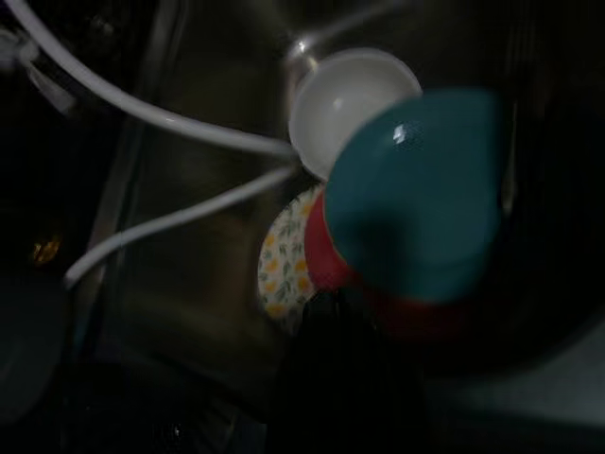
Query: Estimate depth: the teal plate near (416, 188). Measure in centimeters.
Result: 35.3
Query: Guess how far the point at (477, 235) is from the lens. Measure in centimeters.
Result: 31.4
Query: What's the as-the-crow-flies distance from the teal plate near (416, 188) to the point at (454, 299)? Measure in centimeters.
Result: 10.6
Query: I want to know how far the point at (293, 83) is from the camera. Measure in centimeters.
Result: 52.5
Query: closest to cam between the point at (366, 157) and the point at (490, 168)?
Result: point at (490, 168)
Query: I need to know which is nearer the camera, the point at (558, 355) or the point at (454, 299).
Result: point at (558, 355)
